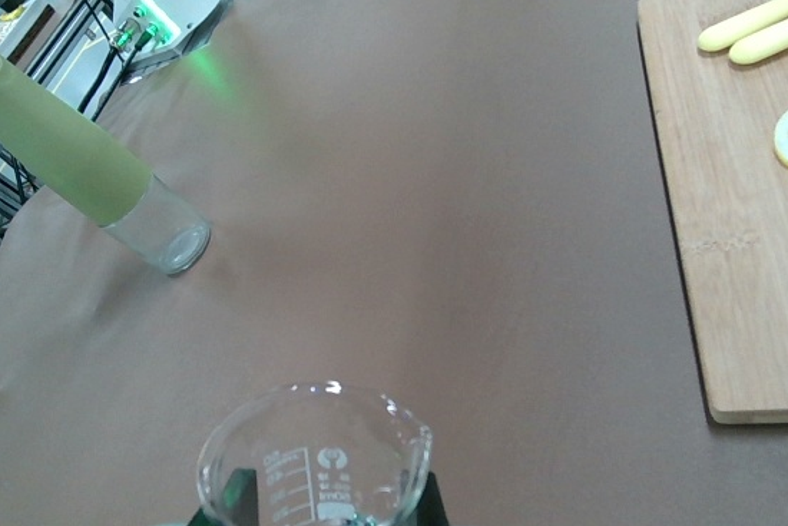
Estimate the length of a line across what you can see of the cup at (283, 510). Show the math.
Actual span ≈ 5.0 cm
Endpoints: (205, 510), (414, 510)
Apparent span = 414 - 205 = 209 px
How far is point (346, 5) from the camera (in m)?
0.702
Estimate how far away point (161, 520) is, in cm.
39.7
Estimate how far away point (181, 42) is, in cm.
92.6
